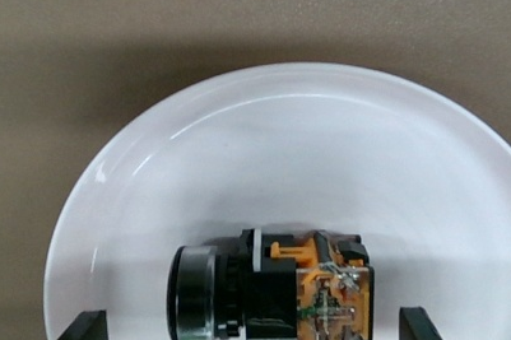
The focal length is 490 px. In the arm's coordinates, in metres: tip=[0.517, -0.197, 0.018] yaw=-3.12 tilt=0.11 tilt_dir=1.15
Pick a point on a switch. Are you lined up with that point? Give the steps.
Switch: pixel (270, 304)
Spot straight below the gripper: (253, 317)
Gap right in the picture ≈ 0.006 m
Gap up in the picture ≈ 0.008 m
Picture right, in the arm's axes = (cos(yaw), sin(yaw)) = (cos(-3.12), sin(-3.12)) = (-1.000, -0.022)
Picture up, in the arm's axes = (-sin(yaw), cos(yaw)) = (0.022, -1.000)
Move = gap right × picture right + gap up × picture up = 0.006 × (-1.000, -0.022) + 0.008 × (0.022, -1.000) = (-0.006, -0.008) m
Target = tip + move = (0.517, -0.197) + (-0.006, -0.008) = (0.511, -0.205) m
Length of the move = √((-0.006)² + (-0.008)²) = 0.010 m
Lined up (within 0.02 m)? 0.010 < 0.02, so yes
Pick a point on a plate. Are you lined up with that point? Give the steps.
Plate: pixel (321, 136)
Spot straight below the gripper: (253, 317)
Gap right in the picture ≈ 0.023 m
Gap up in the picture ≈ 0.058 m
Picture right, in the arm's axes = (cos(yaw), sin(yaw)) = (cos(-3.12), sin(-3.12)) = (-1.000, -0.022)
Picture up, in the arm's axes = (-sin(yaw), cos(yaw)) = (0.022, -1.000)
Move = gap right × picture right + gap up × picture up = 0.023 × (-1.000, -0.022) + 0.058 × (0.022, -1.000) = (-0.022, -0.059) m
Target = tip + move = (0.517, -0.197) + (-0.022, -0.059) = (0.495, -0.256) m
Length of the move = √((-0.022)² + (-0.059)²) = 0.063 m
Lined up (within 0.02 m)? 0.063 ≥ 0.02, so no
